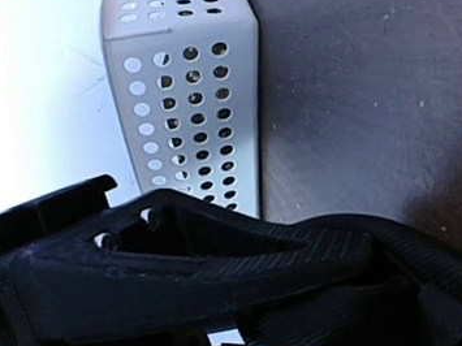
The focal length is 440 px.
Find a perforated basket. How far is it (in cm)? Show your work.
Location: (178, 18)
Opposite edges: (108, 73), (257, 71)
Apparent size = sqrt((257 - 108)^2 + (73 - 71)^2) = 149 px
True size: about 8.1 cm
Distance = focal length * true size / apparent size = 440 * 8.1 / 149 = 23.9 cm
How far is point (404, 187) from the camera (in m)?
0.10
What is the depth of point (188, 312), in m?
0.09
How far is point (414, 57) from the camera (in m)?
0.09
